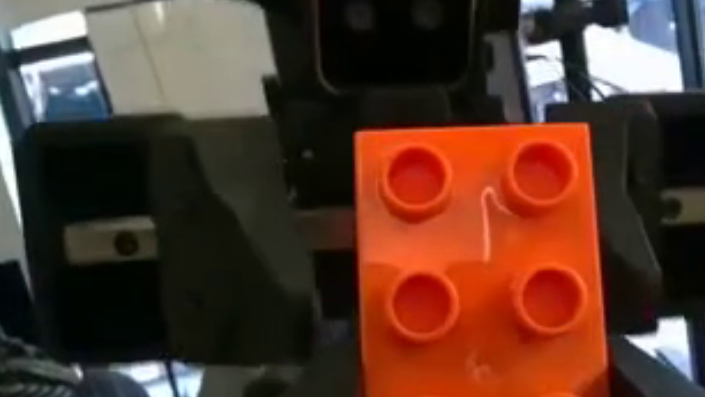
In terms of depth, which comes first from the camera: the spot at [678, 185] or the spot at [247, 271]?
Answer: The spot at [247, 271].
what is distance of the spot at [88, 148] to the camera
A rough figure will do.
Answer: 0.18 m.
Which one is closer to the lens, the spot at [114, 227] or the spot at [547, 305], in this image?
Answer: The spot at [547, 305].
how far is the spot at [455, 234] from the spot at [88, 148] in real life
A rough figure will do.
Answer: 0.11 m.
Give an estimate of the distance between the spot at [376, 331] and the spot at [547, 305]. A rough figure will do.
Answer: 0.02 m.
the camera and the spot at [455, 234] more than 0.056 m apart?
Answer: Yes.
